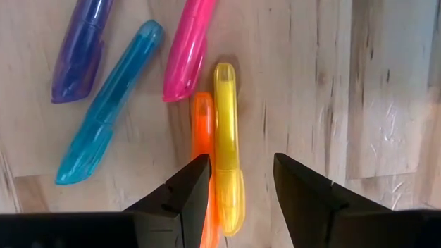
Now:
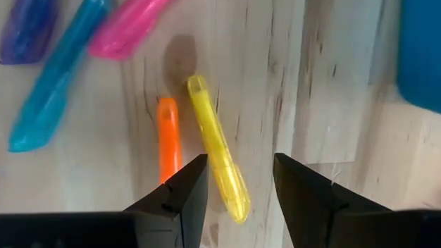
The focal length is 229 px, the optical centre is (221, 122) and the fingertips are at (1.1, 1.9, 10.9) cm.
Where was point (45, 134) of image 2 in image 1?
[90, 166]
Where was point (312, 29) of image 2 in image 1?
[361, 36]
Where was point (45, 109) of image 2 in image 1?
[93, 142]
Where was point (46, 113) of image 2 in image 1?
[93, 146]
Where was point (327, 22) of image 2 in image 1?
[377, 23]
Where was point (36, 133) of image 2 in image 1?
[82, 166]
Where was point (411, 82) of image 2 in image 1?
out of view
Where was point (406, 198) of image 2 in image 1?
out of view
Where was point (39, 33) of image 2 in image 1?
[85, 68]
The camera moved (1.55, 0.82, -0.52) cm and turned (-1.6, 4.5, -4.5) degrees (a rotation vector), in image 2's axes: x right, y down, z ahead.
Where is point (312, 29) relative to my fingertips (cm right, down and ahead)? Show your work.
Match in image 1: (361, 36)
Lens distortion: small
With the camera's turn undone = (361, 36) rotated by (1.6, -4.5, 4.5) degrees = (345, 43)
Disparity in x = 345 - 312 = 33 px
Pixels from centre = 345 - 221 = 124 px
Depth = (focal length * move right - pixels from centre * move ahead) / disparity = (229 * 1.55 - 124 * (-0.52)) / 33 = (354.95 - (-64.48)) / 33 = 419.43 / 33 = 12.7 cm
Right of the camera = (x - centre x) * depth / focal length = (312 - 221) * 12.7 / 229 = 5.0 cm
Down from the camera = (y - centre y) * depth / focal length = (29 - 122) * 12.7 / 229 = -5.2 cm
From the fingertips = (right, down, depth) - fingertips = (5.0, -5.2, 12.7) - (1.1, 1.9, 10.9) = (3.9, -7.1, 1.8) cm
Would closing now pinch that exact spot? no
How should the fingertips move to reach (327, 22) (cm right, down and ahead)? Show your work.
Match in image 1: (377, 23)
Lens distortion: small
With the camera's turn undone = (377, 23) rotated by (1.6, -4.5, 4.5) degrees = (361, 32)
Disparity in x = 361 - 327 = 34 px
Pixels from centre = 361 - 221 = 140 px
Depth = (focal length * move right - pixels from centre * move ahead) / disparity = (229 * 1.55 - 140 * (-0.52)) / 34 = (354.95 - (-72.8)) / 34 = 427.75 / 34 = 12.6 cm
Right of the camera = (x - centre x) * depth / focal length = (327 - 221) * 12.6 / 229 = 5.8 cm
Down from the camera = (y - centre y) * depth / focal length = (22 - 122) * 12.6 / 229 = -5.5 cm
From the fingertips = (right, down, depth) - fingertips = (5.8, -5.5, 12.6) - (1.1, 1.9, 10.9) = (4.7, -7.4, 1.7) cm
Would closing now pinch that exact spot? no
